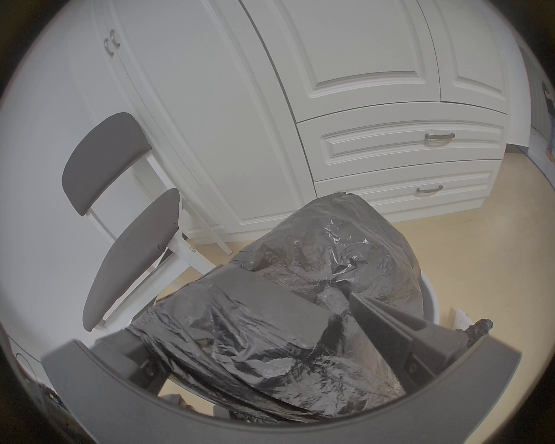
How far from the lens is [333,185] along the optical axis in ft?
1.459

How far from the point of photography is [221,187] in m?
0.525

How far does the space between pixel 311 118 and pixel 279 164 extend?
0.523 feet

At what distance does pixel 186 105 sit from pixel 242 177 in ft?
0.922

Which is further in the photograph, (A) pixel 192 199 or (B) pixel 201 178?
(A) pixel 192 199

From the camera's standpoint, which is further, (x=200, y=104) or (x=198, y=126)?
(x=198, y=126)

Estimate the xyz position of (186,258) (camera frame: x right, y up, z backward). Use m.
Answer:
(-0.175, -0.070, -0.256)

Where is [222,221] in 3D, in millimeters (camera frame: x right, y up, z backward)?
(-255, 6, -675)

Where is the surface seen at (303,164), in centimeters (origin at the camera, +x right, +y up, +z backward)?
(7.8, 16.9, -41.1)

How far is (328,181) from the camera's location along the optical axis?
438 millimetres

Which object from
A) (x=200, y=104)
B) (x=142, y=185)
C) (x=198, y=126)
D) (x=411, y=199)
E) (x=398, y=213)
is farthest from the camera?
(x=142, y=185)

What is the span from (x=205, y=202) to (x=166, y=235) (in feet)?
1.374

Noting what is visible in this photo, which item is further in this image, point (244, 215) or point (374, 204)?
point (244, 215)

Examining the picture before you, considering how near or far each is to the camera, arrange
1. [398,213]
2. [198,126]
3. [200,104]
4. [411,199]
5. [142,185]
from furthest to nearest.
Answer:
1. [142,185]
2. [398,213]
3. [411,199]
4. [198,126]
5. [200,104]

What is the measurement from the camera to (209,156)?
434 mm

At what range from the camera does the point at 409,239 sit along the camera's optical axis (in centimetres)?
44.7

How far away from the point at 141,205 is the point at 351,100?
3.287 feet

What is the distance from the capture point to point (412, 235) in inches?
17.74

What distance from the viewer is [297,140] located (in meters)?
0.364

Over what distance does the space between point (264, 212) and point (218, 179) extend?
0.702 feet

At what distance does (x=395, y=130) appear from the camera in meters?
0.282

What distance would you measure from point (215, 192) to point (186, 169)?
0.144m

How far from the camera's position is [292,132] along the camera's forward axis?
0.350 meters
